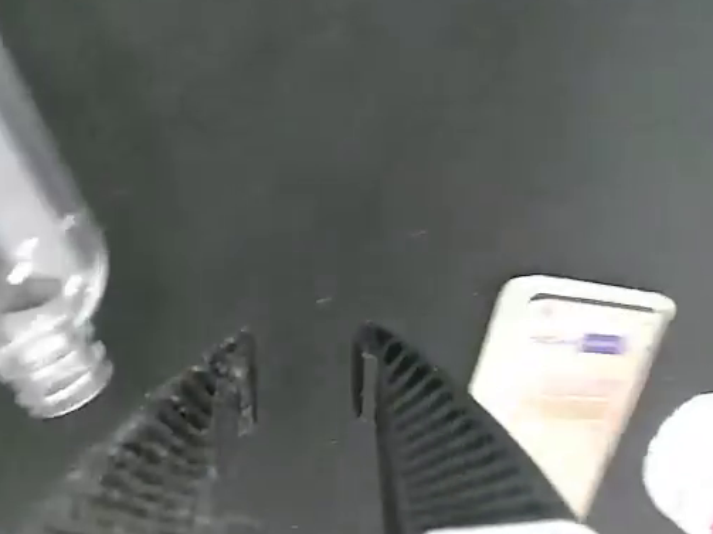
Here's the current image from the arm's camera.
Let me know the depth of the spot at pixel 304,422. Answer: About 19.7cm
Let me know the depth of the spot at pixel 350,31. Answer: About 16.4cm
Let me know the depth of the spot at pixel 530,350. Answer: About 22.7cm
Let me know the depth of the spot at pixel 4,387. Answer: About 15.4cm
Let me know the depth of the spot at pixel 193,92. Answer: About 15.2cm
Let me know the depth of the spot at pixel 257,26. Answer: About 15.3cm
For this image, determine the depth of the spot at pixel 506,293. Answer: About 21.4cm
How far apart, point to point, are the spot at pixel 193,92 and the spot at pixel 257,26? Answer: About 2.2cm
